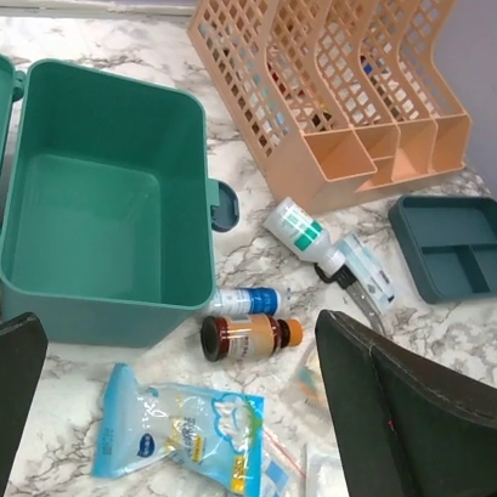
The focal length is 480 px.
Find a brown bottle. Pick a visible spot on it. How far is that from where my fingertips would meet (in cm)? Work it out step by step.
Where the fingertips would meet: at (179, 322), depth: about 14.9 cm
Brown bottle: at (244, 335), depth: about 44.7 cm
Forward = object depth - fingertip depth = 44.7 - 14.9 = 29.8 cm
Right of the fingertips: about 4.7 cm
Down from the fingertips: about 5.0 cm
Straight-line distance = sqrt(forward^2 + right^2 + down^2) = sqrt(29.8^2 + 4.7^2 + 5.0^2) = 30.6 cm
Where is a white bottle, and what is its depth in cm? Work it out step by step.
Position in the image: (288, 222)
Edge pixels: (273, 209), (339, 267)
Span in pixels = sqrt((339 - 273)^2 + (267 - 209)^2) = 88 px
True span: about 10.0 cm
Depth = focal length * true span / span in pixels = 480 * 10.0 / 88 = 54.5 cm
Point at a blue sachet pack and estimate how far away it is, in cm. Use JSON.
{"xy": [207, 429], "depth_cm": 41.7}
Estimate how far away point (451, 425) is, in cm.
7.2
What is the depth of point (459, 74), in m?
0.821
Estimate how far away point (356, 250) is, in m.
0.598
